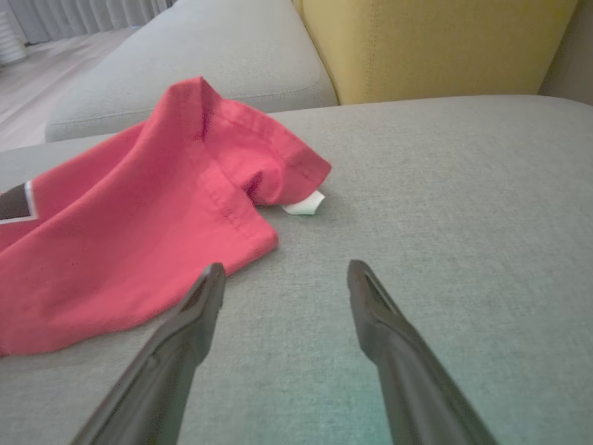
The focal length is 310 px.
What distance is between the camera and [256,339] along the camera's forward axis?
15.5 centimetres

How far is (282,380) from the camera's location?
5.55 inches

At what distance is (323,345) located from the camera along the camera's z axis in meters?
0.15

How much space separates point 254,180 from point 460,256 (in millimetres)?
141

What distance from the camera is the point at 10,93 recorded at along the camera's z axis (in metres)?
1.90

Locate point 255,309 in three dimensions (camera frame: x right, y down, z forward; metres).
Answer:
(-0.023, 0.049, 0.167)

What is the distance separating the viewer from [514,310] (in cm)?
16.1

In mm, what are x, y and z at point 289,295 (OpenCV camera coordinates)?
(-4, 42, 173)

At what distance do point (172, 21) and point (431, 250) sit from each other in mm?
1091

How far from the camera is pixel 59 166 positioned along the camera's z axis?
183 millimetres

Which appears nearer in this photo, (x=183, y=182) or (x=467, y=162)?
(x=183, y=182)

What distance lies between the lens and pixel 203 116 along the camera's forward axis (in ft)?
0.81

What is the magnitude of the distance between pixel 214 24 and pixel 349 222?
850 millimetres

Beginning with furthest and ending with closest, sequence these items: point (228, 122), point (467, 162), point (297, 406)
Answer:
point (467, 162)
point (228, 122)
point (297, 406)

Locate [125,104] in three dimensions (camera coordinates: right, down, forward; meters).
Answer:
(-0.303, -0.209, 0.537)

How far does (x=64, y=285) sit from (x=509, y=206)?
28.6 centimetres

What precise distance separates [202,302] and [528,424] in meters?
0.15

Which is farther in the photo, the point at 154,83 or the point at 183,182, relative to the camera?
the point at 154,83

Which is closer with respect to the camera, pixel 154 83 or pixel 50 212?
pixel 50 212

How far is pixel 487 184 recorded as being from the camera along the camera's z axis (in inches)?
9.31

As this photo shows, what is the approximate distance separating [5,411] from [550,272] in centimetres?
30.6

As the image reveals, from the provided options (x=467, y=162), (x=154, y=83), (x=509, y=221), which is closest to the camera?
(x=509, y=221)

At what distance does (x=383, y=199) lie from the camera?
0.23 metres
